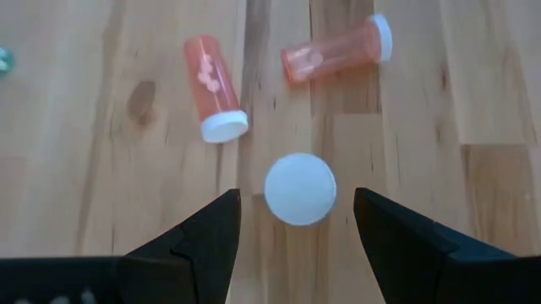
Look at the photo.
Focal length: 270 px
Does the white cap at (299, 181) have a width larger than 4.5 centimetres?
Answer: nope
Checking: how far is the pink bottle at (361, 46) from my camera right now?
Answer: That's 17 centimetres.
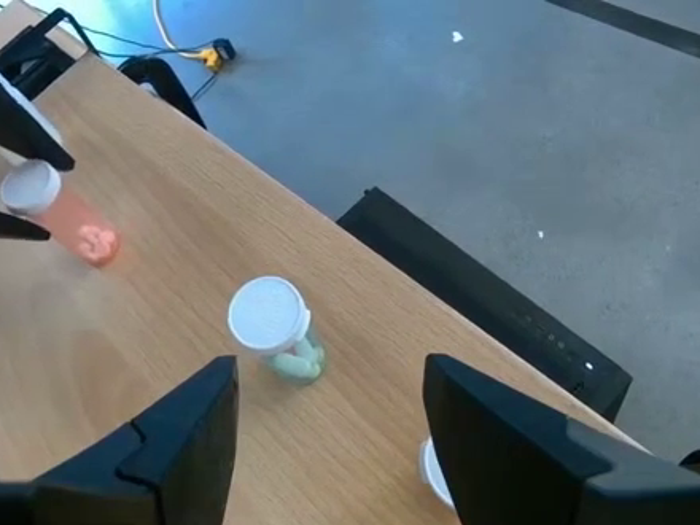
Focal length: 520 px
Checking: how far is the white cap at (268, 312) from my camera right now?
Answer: That's 18 centimetres.
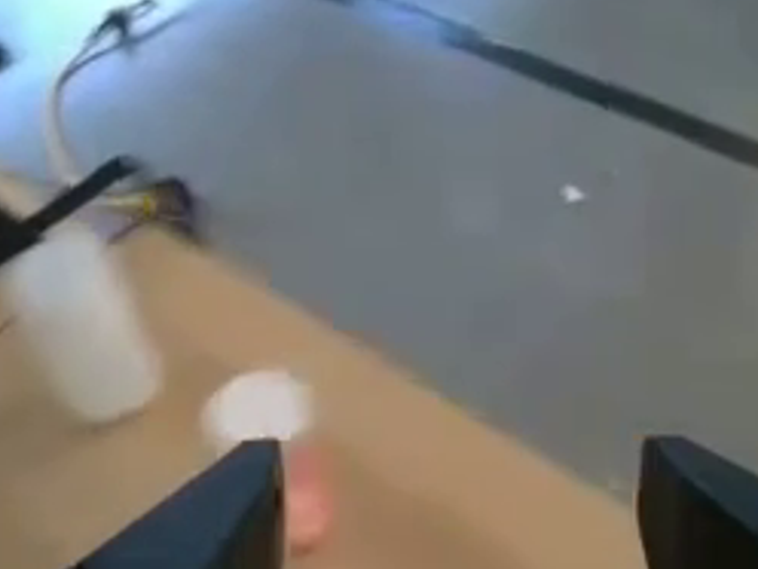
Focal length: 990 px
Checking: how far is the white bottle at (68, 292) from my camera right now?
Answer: That's 31 centimetres.
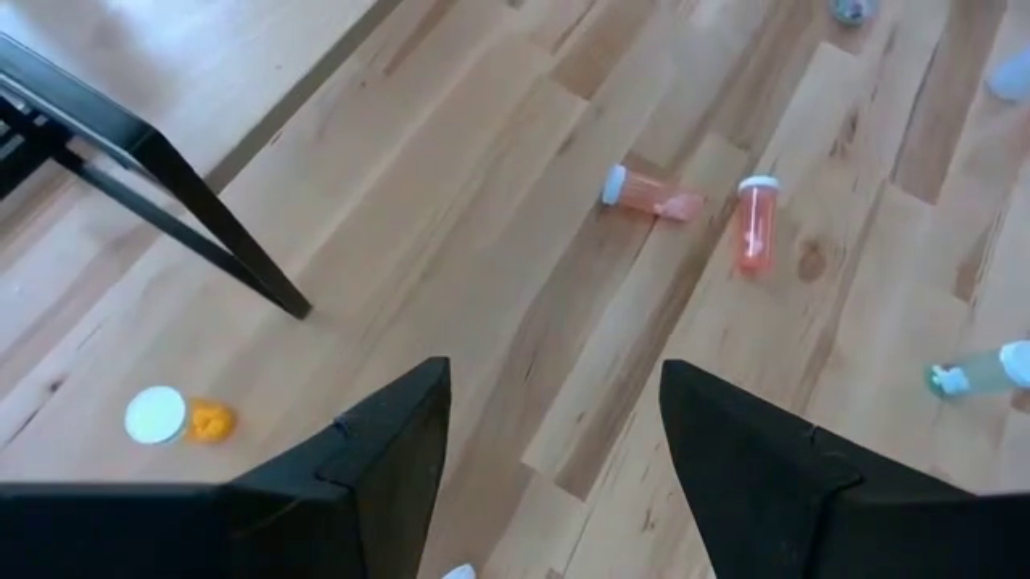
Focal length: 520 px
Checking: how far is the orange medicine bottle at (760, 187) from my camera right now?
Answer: That's 36 centimetres.
